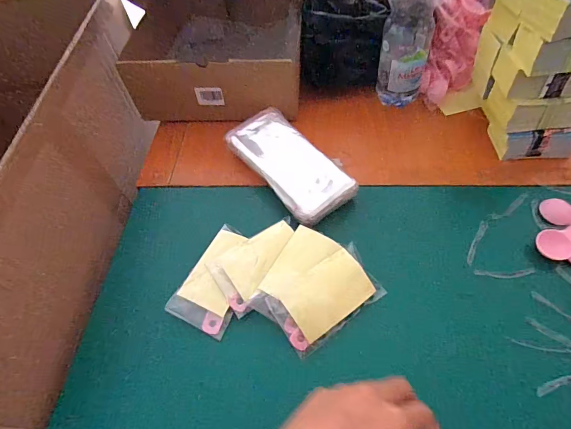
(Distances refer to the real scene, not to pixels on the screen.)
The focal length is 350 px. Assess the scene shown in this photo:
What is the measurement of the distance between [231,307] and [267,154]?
20.2 cm

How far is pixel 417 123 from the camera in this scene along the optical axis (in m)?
0.535

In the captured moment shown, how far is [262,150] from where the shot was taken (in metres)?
0.472

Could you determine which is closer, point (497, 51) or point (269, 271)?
point (269, 271)

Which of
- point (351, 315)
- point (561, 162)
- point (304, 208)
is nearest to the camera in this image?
point (351, 315)

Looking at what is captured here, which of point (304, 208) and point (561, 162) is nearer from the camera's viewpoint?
point (304, 208)

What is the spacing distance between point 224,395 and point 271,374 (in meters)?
0.050

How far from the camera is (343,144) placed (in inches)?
20.98

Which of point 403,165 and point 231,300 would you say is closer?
point 231,300

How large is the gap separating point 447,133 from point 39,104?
52.3 cm

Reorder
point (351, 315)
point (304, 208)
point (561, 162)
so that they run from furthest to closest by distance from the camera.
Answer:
point (561, 162) > point (304, 208) > point (351, 315)

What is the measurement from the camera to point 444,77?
0.542 metres

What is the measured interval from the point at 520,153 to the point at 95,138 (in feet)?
1.887

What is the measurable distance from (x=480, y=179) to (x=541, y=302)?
17.2 cm

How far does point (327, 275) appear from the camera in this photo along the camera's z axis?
0.386 m

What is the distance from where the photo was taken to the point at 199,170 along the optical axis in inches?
20.32

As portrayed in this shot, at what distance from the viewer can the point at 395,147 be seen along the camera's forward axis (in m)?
0.520

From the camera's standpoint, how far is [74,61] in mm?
455

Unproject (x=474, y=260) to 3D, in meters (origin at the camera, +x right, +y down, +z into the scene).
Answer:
(0.214, 0.052, 0.400)

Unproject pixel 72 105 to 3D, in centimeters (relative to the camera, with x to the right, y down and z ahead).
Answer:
(-26.6, -13.7, 44.5)

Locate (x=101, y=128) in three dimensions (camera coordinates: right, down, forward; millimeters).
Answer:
(-257, -121, 499)

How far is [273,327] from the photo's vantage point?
36.8 cm

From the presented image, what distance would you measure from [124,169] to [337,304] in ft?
1.260
